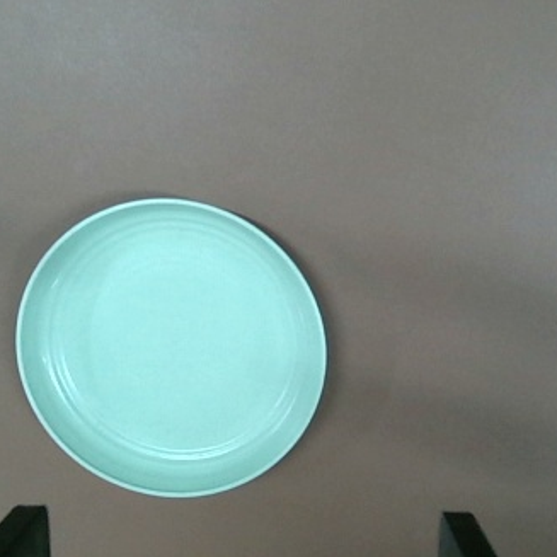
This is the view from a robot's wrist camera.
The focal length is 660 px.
**Question:** Compared to 40 cm, is the plate at (x=174, y=353) wider?
**Answer:** no

**Question:** Estimate the distance from the camera to the plate at (x=174, y=353).
**Answer:** Around 44.4 cm.

